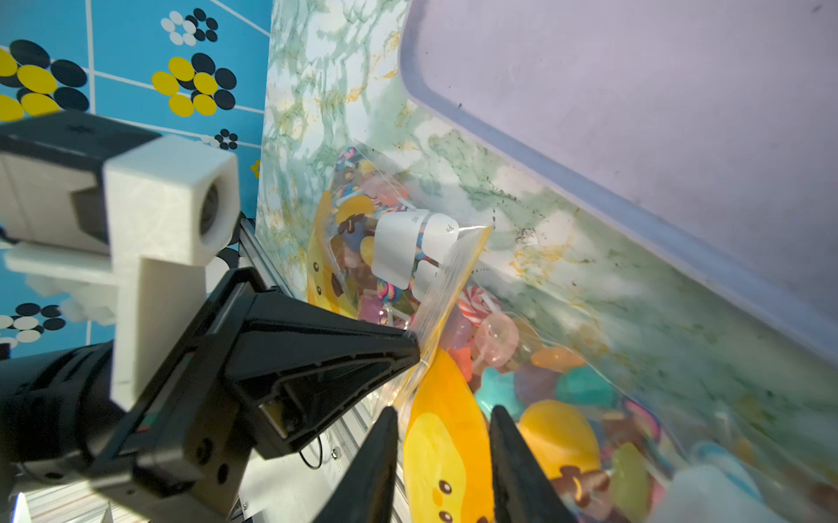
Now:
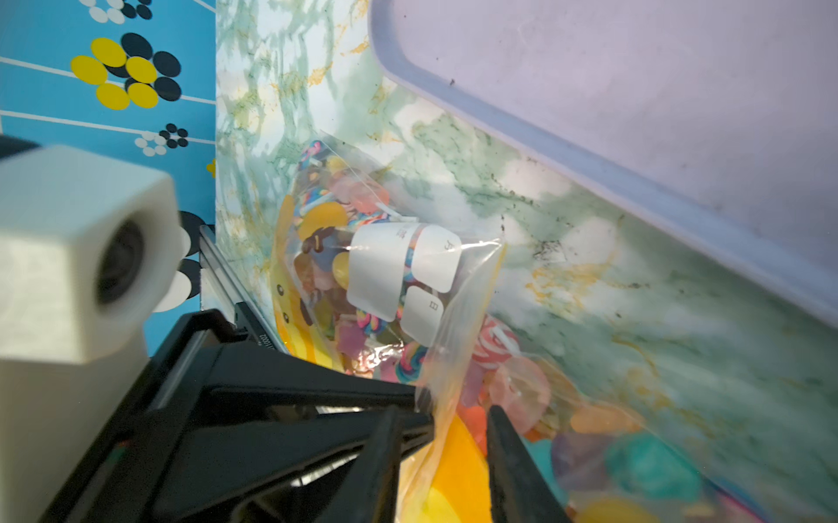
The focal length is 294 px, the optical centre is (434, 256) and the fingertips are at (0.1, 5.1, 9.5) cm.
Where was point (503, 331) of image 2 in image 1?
[489, 298]
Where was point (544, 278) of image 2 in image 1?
[522, 257]
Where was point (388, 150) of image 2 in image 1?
[409, 156]
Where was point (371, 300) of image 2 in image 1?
[390, 269]
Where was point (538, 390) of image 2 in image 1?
[509, 335]
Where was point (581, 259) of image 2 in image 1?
[549, 241]
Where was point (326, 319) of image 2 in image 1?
[351, 294]
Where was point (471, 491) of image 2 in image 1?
[454, 405]
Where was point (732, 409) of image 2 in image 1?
[647, 351]
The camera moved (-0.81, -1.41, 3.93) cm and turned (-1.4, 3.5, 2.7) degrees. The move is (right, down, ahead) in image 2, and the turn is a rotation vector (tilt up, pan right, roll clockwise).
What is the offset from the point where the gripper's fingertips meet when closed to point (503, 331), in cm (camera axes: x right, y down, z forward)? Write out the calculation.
Same point in image 1: (489, 298)
Lens distortion: small
With the camera's turn undone = (489, 298) rotated by (1.4, -3.5, -2.7) degrees = (472, 288)
Parallax in y = 288 - 331 = -43 px
Pixels from centre = 288 - 256 = 32 px
Depth = (focal length × move down - pixels from centre × move ahead) / parallax = (294 × (-1.41) - 32 × 3.93) / (-43) = (-414.54 - 125.76) / (-43) = -540.3 / (-43) = 12.6 cm
Right of the camera ≈ 2.9 cm
Down from the camera ≈ 3.0 cm
From the fingertips = (right, down, depth) - fingertips = (2.9, 3.0, 12.6) - (0.1, 5.1, 9.5) = (2.8, -2.1, 3.1) cm
Would the fingertips close on that exact spot? no
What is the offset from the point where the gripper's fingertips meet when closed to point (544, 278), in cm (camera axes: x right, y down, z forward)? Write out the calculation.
Same point in image 1: (522, 257)
Lens distortion: small
With the camera's turn undone = (522, 257) rotated by (1.4, -3.5, -2.7) degrees = (503, 246)
Parallax in x = 503 - 544 = -41 px
Pixels from centre = 503 - 434 = 69 px
Depth = (focal length × move right - pixels from centre × move ahead) / parallax = (294 × (-0.81) - 69 × 3.93) / (-41) = (-238.14 - 271.17) / (-41) = -509.31 / (-41) = 12.4 cm
Right of the camera = (x - centre x) × depth / focal length = (544 - 434) × 12.4 / 294 = 4.6 cm
Down from the camera = (y - centre y) × depth / focal length = (278 - 256) × 12.4 / 294 = 0.9 cm
From the fingertips = (right, down, depth) - fingertips = (4.6, 0.9, 12.4) - (0.1, 5.1, 9.5) = (4.5, -4.2, 2.9) cm
Would the fingertips close on that exact spot? no
